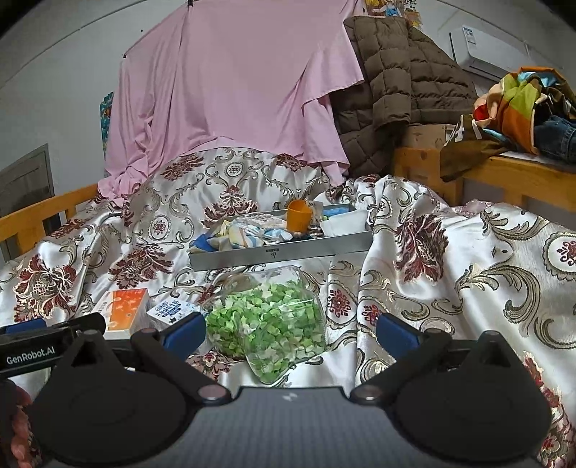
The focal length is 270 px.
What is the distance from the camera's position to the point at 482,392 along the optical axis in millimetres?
45

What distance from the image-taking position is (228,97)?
1.031 meters

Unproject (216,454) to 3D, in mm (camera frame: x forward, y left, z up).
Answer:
(36, 13, -37)

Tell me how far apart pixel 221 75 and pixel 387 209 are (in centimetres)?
100.4

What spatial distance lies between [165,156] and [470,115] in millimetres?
1160

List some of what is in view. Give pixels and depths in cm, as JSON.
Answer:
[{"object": "brown quilted jacket", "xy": [396, 72], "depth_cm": 61.1}, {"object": "pink sheet", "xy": [230, 90], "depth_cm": 102.5}]

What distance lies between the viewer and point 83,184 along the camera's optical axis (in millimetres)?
1141

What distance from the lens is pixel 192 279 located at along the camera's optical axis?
0.474 m

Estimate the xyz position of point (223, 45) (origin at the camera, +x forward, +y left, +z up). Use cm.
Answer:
(95.9, 32.3, 96.8)

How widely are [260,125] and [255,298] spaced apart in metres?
0.985

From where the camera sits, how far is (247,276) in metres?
0.362

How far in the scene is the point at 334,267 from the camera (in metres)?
0.405

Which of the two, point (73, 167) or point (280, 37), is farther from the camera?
point (73, 167)

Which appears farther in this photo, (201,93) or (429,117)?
(201,93)

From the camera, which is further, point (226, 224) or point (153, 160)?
point (153, 160)

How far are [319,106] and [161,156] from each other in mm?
726

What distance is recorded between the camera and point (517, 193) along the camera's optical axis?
1.046 feet

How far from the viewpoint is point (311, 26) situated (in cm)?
94.5
